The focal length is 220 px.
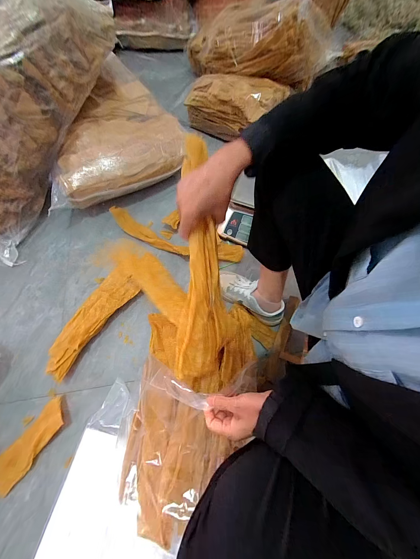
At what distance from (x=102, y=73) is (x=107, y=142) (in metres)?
0.27

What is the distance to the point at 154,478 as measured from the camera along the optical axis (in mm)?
446

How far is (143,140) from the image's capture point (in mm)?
749

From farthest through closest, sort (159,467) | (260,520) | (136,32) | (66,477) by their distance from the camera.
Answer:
(136,32), (66,477), (159,467), (260,520)

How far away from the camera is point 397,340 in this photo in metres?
0.20

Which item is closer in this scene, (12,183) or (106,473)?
(106,473)

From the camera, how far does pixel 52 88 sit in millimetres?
591

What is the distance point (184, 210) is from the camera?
0.32 m

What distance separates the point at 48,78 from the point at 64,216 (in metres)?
0.40

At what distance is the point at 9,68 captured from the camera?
1.696ft

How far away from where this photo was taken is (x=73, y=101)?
65.4 cm

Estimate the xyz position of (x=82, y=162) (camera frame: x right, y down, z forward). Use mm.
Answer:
(-424, -393, 687)

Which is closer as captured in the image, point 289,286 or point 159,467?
point 159,467

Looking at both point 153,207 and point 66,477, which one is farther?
point 153,207

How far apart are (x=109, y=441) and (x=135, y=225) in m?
0.64

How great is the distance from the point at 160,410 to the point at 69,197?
27.28 inches

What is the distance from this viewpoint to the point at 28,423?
570 millimetres

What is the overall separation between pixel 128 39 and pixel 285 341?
70.25 inches

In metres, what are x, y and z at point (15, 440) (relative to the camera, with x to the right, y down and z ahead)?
(-0.486, 0.396, 0.554)

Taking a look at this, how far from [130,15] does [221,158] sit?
161.0 centimetres

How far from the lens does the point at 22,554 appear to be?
487 mm

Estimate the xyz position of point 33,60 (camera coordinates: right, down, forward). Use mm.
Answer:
(-482, -603, 541)

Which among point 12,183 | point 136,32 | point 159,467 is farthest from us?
point 136,32
